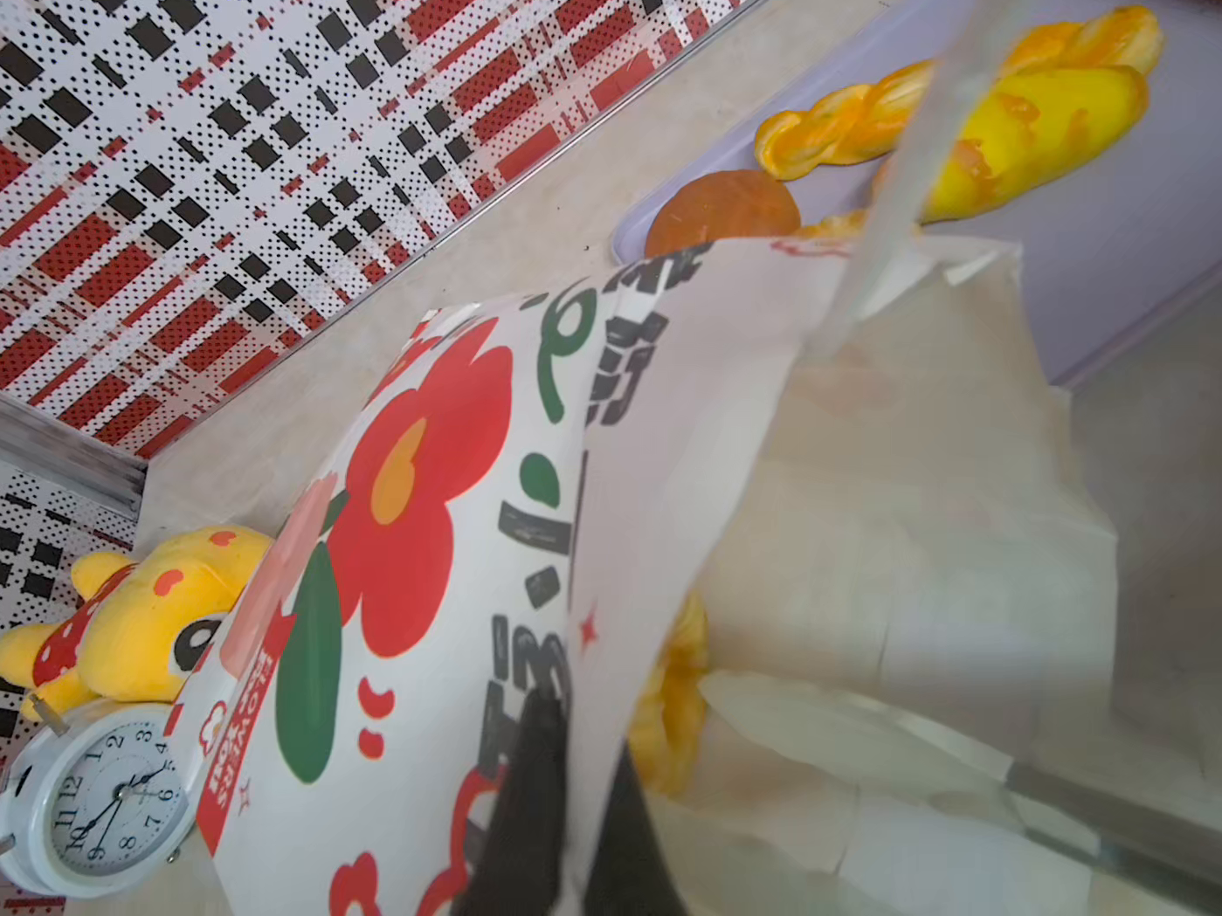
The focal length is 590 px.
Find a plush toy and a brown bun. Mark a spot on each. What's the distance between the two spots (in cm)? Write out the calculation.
Plush toy: pixel (127, 648), depth ~ 32.3 cm
Brown bun: pixel (727, 204), depth ~ 33.3 cm
Offset in the image plane ~ 40.5 cm
Depth offset = 33.3 - 32.3 = 1.0 cm
Distance = sqrt(offset in the image plane**2 + depth offset**2) = sqrt(40.5**2 + 1.0**2) = 40.5 cm
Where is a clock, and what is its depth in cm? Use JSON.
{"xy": [93, 809], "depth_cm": 30.3}
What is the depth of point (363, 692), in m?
0.12
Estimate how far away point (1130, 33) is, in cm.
29.7
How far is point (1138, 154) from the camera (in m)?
0.29
